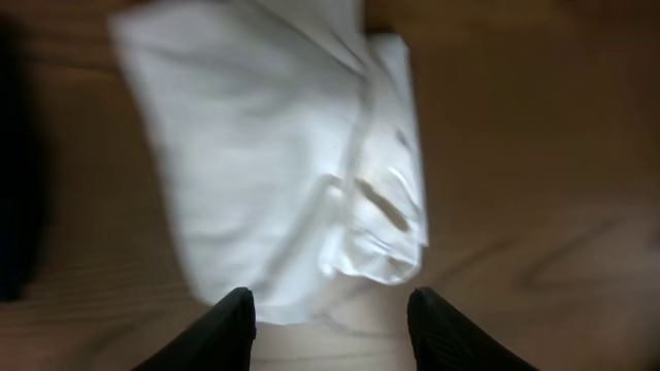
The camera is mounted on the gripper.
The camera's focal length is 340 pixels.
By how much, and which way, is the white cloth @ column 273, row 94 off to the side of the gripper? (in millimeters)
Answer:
40 millimetres left.
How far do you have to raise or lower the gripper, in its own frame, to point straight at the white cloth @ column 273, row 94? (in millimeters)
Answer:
27 millimetres up.
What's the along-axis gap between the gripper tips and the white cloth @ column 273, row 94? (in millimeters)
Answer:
About 170 millimetres.
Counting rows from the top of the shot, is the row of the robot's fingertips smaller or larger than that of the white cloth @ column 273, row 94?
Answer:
Larger.
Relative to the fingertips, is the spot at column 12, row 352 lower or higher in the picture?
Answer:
Lower.
